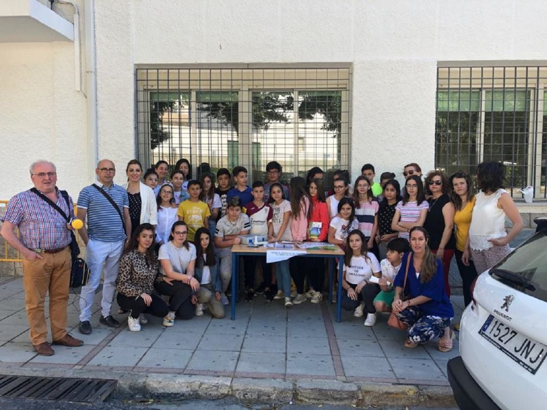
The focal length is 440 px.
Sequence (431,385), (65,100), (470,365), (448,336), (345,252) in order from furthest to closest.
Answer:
(65,100) > (345,252) > (448,336) > (431,385) > (470,365)

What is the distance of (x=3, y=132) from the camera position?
6.86 m

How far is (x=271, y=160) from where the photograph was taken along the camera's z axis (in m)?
7.66

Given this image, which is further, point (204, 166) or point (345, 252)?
point (204, 166)

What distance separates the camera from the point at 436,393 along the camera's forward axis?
11.6ft

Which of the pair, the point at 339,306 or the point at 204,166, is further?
the point at 204,166

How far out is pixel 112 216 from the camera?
4.69 metres

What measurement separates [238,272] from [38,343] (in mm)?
2413

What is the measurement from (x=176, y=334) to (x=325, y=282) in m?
2.28

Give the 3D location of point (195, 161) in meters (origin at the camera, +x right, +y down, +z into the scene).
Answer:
(-1.36, -0.75, 7.60)

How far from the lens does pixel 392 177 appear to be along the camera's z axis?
20.2 ft

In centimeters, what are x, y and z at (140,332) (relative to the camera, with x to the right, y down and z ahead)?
(-144, 138, 471)

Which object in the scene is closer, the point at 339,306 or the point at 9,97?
the point at 339,306

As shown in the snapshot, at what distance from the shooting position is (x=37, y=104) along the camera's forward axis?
267 inches

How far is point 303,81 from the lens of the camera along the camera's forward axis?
295 inches

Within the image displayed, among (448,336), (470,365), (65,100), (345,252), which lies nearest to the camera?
(470,365)

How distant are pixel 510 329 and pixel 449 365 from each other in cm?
68

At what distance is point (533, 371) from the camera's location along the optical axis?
2.01 meters

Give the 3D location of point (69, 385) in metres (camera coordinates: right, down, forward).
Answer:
(-1.70, 1.51, 3.64)

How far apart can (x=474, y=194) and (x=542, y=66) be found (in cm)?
313

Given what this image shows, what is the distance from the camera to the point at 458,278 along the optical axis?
6.46 metres

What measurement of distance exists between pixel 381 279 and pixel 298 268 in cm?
128

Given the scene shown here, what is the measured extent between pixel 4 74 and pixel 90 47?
147 cm
